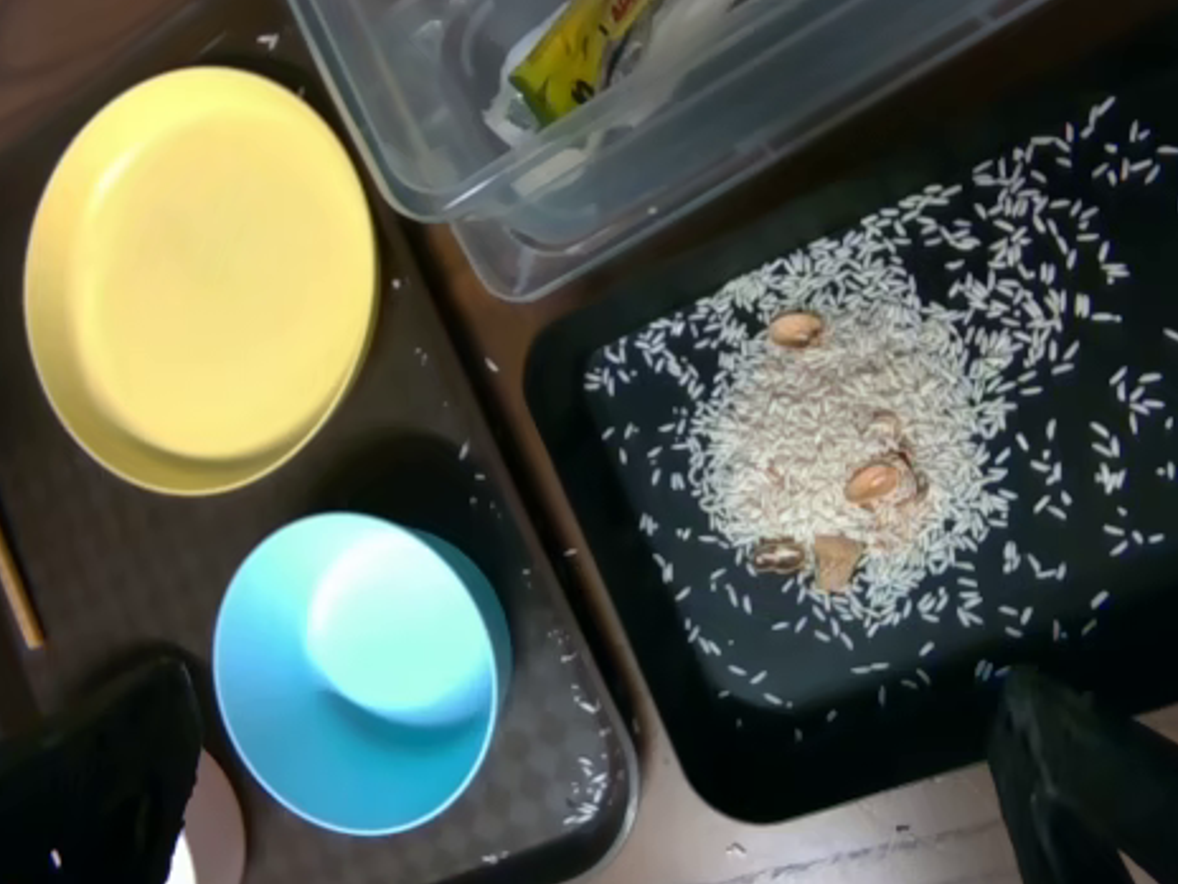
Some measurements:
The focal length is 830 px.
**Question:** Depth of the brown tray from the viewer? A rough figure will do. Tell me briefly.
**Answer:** The brown tray appears at a camera distance of 39 centimetres.

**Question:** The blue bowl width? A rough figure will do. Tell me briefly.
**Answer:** The blue bowl has a width of 12 centimetres.

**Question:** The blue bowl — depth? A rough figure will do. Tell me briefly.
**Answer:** In this image, the depth of the blue bowl is roughly 35 centimetres.

